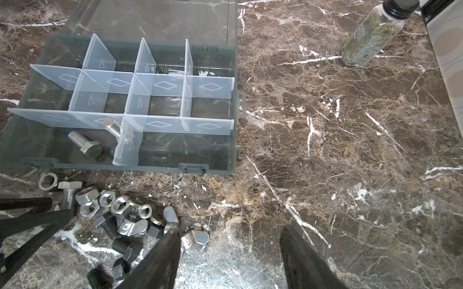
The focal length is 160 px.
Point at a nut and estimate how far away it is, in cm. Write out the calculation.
Location: (105, 200)
Edges: (107, 190), (107, 207)
Apparent size = 207 - 190 = 17 px
Real size ≈ 2.3 cm
Depth = focal length * real size / apparent size = 160 * 2.3 / 17 = 21.6 cm
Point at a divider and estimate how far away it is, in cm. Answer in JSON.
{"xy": [128, 145], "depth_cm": 22.4}
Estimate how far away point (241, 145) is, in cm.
27.3
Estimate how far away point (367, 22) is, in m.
0.28
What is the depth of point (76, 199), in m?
0.21
